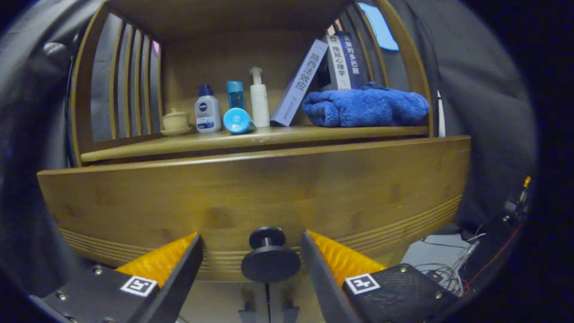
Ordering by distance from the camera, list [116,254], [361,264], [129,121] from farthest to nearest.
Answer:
[129,121] → [116,254] → [361,264]

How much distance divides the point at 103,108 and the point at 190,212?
639 mm

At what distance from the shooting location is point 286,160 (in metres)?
0.143

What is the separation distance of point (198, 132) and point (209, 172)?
1.376 ft

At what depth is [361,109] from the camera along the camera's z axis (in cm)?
23.4

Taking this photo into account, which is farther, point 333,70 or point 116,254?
point 333,70

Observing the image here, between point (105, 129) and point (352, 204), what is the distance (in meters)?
0.703

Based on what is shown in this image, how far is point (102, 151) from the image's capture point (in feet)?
0.602

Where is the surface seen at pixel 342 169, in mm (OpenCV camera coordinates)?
(45, 8, 154)

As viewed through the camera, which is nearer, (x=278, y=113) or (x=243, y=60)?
(x=278, y=113)

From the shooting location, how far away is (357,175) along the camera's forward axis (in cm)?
15.8

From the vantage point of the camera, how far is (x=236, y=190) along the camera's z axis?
0.459ft

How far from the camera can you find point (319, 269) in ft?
0.331

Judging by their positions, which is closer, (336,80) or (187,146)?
(187,146)

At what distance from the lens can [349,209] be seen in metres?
0.164

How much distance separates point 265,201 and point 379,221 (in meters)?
0.121

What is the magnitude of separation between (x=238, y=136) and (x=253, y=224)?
114 millimetres

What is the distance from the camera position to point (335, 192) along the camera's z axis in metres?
0.157

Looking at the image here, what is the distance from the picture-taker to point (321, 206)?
0.515ft

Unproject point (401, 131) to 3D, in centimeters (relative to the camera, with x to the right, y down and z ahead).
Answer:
(16.4, -4.8, 24.4)

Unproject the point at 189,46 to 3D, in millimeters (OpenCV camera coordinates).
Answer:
(-283, -423, 459)

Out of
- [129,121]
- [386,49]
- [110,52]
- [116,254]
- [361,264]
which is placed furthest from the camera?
[386,49]

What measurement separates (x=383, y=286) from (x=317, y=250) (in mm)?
60
